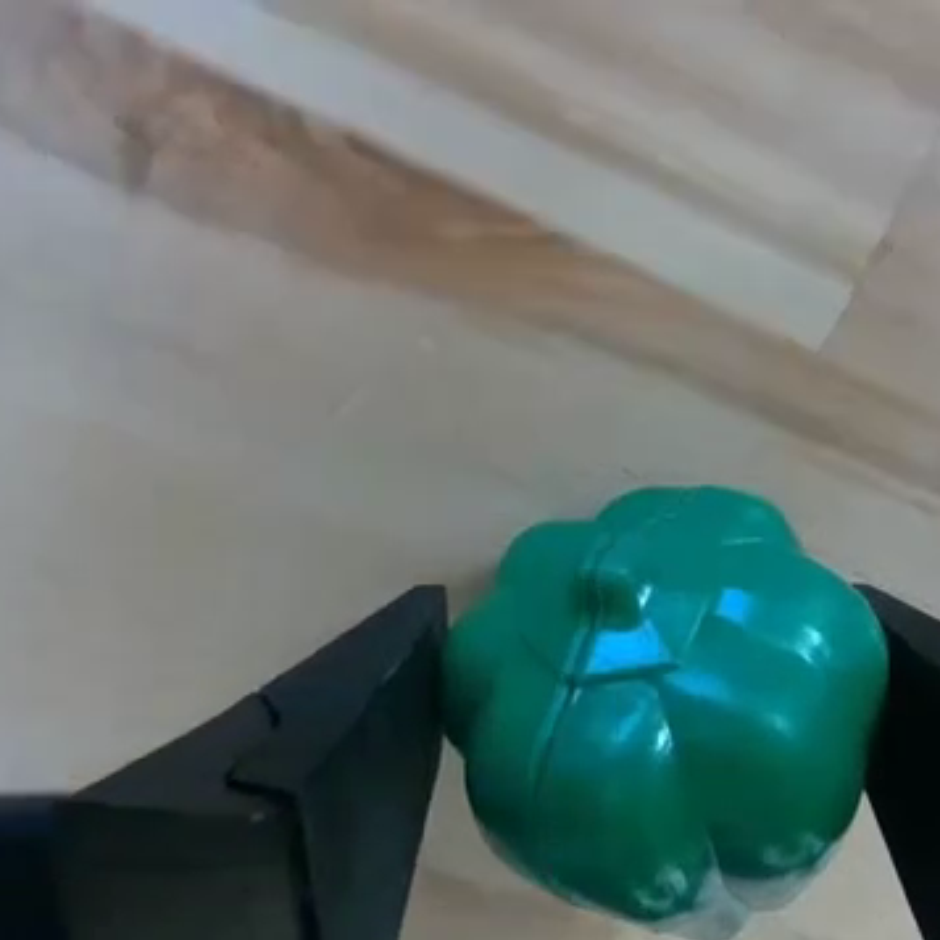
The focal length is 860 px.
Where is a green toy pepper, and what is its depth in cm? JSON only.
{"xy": [664, 654], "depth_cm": 8.1}
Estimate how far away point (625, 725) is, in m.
0.08
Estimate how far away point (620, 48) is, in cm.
9.0
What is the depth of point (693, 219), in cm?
9.8
